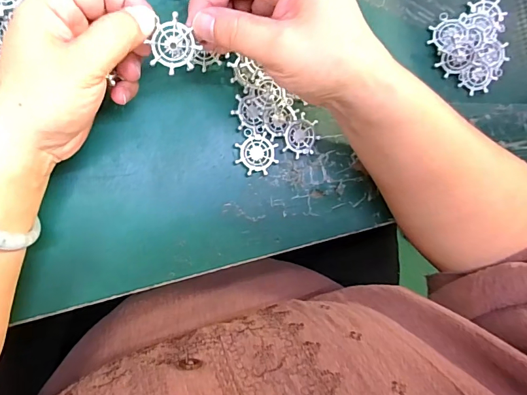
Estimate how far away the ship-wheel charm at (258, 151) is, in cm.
28.7
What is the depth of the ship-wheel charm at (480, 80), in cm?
31.4
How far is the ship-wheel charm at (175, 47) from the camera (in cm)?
22.5
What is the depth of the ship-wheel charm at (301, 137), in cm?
29.0
